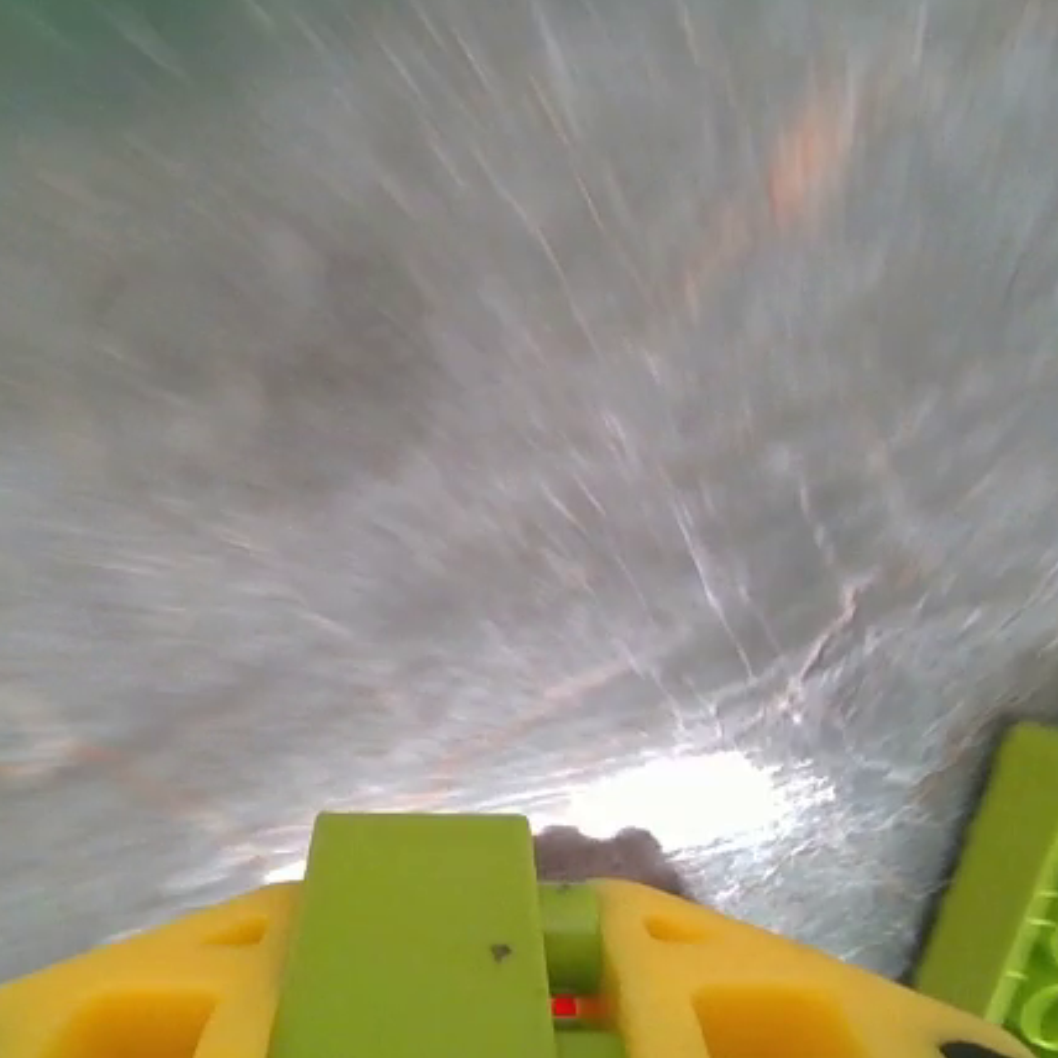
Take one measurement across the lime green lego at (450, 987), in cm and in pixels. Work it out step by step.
True size ≈ 2.0 cm
Endpoints: (283, 987), (547, 987)
Apparent size = 547 − 283 = 264 px
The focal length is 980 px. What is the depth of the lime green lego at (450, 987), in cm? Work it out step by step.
Depth = focal length × true size ÷ apparent size = 980 × 2.0 ÷ 264 = 7.4 cm
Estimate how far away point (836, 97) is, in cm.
15.2
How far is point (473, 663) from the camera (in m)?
0.17
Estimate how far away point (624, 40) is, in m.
0.15
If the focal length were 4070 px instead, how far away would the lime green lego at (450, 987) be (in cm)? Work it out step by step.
Depth = focal length × true size ÷ apparent size = 4070 × 2.0 ÷ 264 = 30.8 cm
